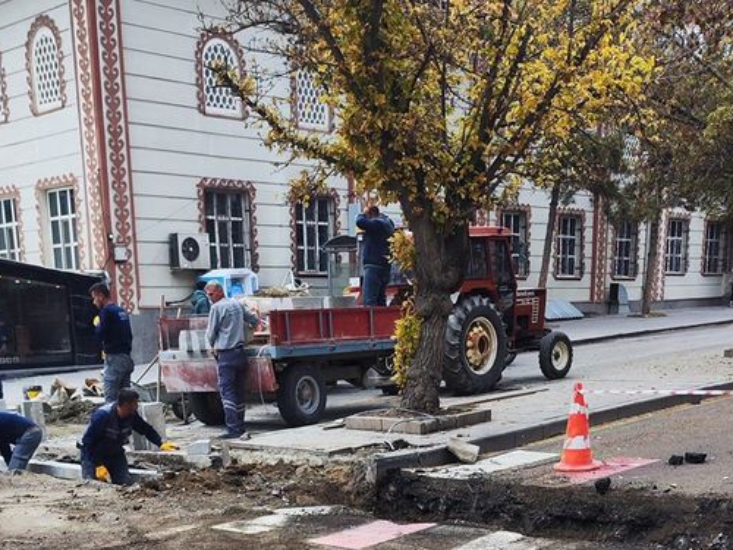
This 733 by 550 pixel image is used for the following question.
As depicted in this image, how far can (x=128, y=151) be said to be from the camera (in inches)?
621

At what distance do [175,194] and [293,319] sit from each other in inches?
337

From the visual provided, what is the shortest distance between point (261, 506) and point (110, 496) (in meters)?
1.38

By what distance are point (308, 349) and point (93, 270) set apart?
858cm

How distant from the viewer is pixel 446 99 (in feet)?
27.1

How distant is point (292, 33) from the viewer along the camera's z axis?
8.13 metres

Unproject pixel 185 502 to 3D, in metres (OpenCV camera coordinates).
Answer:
(-1.46, 1.84, 6.06)

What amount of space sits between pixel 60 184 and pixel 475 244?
9.90 m

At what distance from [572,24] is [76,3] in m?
11.6

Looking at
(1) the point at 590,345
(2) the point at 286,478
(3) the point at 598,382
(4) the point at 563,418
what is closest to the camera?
(2) the point at 286,478

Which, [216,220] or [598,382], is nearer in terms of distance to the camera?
[598,382]

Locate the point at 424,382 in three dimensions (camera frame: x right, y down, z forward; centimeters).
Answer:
(63, 116, 811)

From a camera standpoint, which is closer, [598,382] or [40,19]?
[598,382]

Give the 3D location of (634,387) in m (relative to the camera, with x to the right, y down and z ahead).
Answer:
(3.69, 1.56, 10.34)

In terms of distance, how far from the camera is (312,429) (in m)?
8.33

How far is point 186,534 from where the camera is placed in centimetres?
516

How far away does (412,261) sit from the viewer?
833cm

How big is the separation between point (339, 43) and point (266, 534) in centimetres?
477

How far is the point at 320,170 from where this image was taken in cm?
827

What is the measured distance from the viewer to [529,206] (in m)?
25.2

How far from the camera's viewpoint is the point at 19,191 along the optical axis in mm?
17610

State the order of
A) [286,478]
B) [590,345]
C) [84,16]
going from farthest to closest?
[590,345] → [84,16] → [286,478]

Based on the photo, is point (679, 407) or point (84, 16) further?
point (84, 16)
